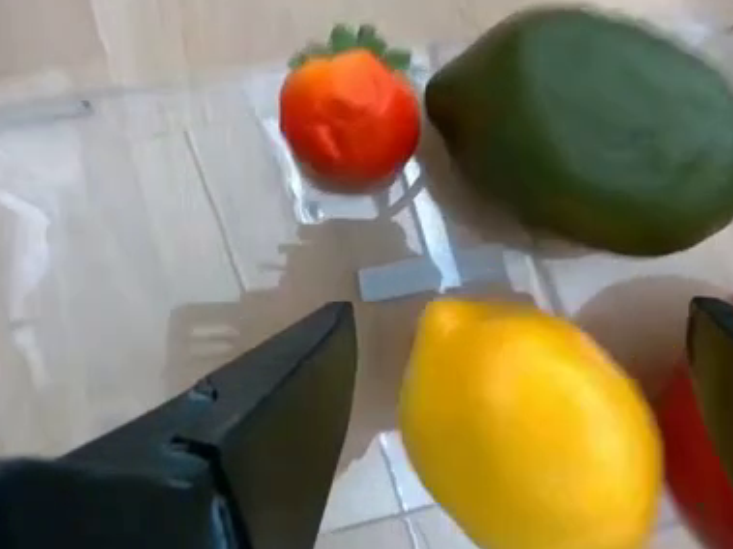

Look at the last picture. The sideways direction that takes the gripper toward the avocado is right.
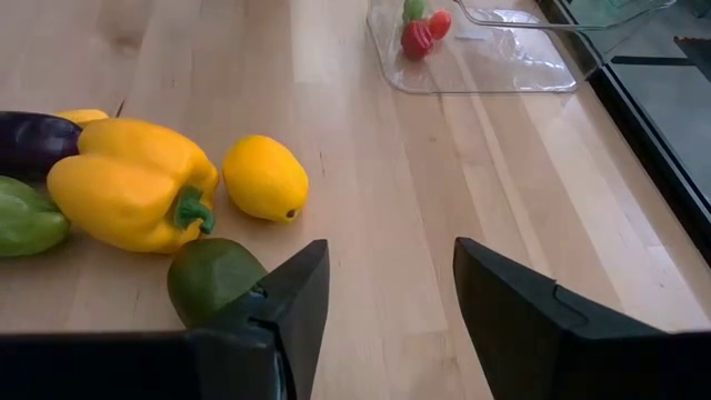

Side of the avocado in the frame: left.
